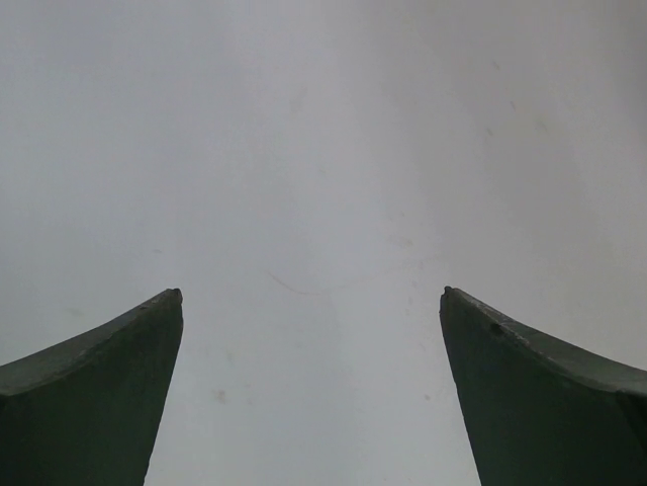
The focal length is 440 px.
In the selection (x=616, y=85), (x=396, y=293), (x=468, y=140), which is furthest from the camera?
(x=616, y=85)

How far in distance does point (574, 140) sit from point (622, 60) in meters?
0.14

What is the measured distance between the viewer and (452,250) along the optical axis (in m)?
0.41

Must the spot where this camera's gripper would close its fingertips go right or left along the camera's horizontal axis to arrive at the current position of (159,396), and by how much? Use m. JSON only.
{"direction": "left", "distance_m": 0.043}

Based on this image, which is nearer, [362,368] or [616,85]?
[362,368]

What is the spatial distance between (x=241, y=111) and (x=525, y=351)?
37.0cm

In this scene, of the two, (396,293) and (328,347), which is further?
(396,293)

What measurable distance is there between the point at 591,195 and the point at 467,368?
0.41m

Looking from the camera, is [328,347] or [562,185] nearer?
[328,347]

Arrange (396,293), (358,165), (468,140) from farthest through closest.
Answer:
(468,140), (358,165), (396,293)

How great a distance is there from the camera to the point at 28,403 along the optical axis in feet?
0.22

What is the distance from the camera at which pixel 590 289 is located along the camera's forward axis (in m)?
0.42

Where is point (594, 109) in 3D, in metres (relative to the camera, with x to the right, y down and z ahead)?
(0.303, -0.148, 0.486)

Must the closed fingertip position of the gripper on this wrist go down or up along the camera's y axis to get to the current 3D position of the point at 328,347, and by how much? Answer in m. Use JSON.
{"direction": "down", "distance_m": 0.069}

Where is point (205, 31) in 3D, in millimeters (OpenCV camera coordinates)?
(-117, -209, 427)

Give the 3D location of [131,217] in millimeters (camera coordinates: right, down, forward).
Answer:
(-162, -22, 365)

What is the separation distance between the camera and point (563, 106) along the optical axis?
0.48m

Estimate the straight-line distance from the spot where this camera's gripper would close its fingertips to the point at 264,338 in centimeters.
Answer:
22.1

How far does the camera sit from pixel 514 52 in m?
0.49

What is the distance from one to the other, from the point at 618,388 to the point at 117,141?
404 millimetres

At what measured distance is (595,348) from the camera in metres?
0.41

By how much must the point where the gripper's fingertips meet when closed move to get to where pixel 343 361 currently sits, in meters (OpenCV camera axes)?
(0.020, 0.080, 0.215)

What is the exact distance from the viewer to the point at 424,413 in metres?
0.36

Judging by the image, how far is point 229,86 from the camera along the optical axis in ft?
1.36

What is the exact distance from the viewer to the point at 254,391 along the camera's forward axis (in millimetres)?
345

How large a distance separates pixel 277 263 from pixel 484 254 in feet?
0.64

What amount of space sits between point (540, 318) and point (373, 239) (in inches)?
6.82
